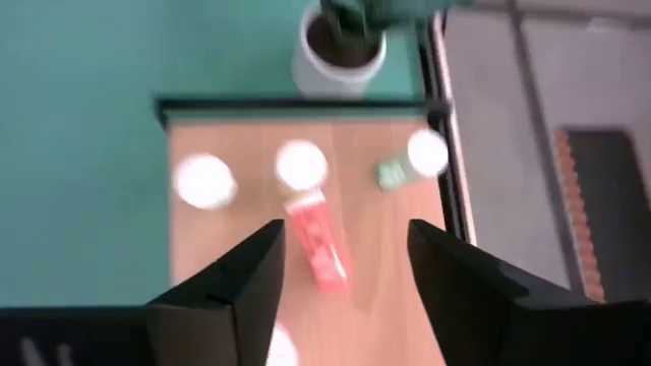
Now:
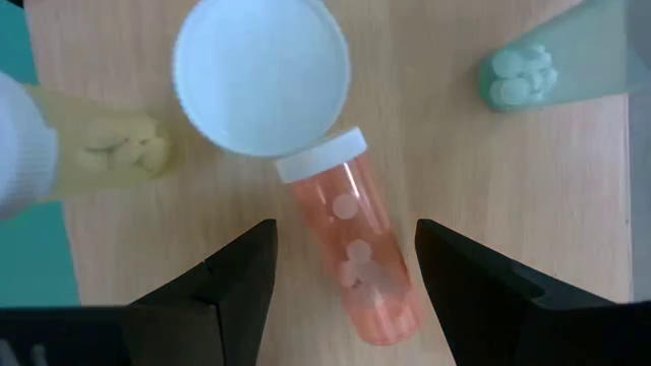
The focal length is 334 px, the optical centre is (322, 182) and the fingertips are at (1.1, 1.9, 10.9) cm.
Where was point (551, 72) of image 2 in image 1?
[402, 173]
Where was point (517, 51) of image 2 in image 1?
[387, 165]
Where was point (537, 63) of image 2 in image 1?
[395, 170]
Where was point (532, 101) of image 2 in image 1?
[395, 185]
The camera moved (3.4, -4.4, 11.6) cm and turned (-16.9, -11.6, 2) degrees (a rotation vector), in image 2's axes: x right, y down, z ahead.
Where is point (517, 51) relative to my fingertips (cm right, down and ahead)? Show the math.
In image 1: (387, 165)
Lens distortion: small
Corrected for the turn = (387, 165) rotated by (16.9, 11.6, -2) degrees = (466, 53)
Shift in x = 466 − 517 = -51 px
Pixels from centre = 466 − 322 = 144 px
Depth = (focal length × move right − pixels from centre × move ahead) / shift = (334 × 3.4 − 144 × 11.6) / (-51) = (1135.6 − 1670.4) / (-51) = -534.8 / (-51) = 10.5 cm
Right of the camera = (x − centre x) × depth / focal length = (517 − 322) × 10.5 / 334 = 6.1 cm
Down from the camera = (y − centre y) × depth / focal length = (51 − 182) × 10.5 / 334 = -4.1 cm
Offset = (right, down, depth) − fingertips = (6.1, -4.1, 10.5) − (1.1, 1.9, 10.9) = (5.0, -6.0, -0.4) cm
Between the fingers? no
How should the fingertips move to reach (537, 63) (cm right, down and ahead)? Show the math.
In image 1: (395, 170)
Lens distortion: small
Corrected for the turn = (395, 170) rotated by (16.9, 11.6, -2) degrees = (475, 58)
Shift in x = 475 − 537 = -62 px
Pixels from centre = 475 − 322 = 153 px
Depth = (focal length × move right − pixels from centre × move ahead) / shift = (334 × 3.4 − 153 × 11.6) / (-62) = (1135.6 − 1774.8) / (-62) = -639.2 / (-62) = 10.3 cm
Right of the camera ≈ 6.8 cm
Down from the camera ≈ -3.7 cm
Offset = (right, down, depth) − fingertips = (6.8, -3.7, 10.3) − (1.1, 1.9, 10.9) = (5.7, -5.6, -0.6) cm
Between the fingers? no
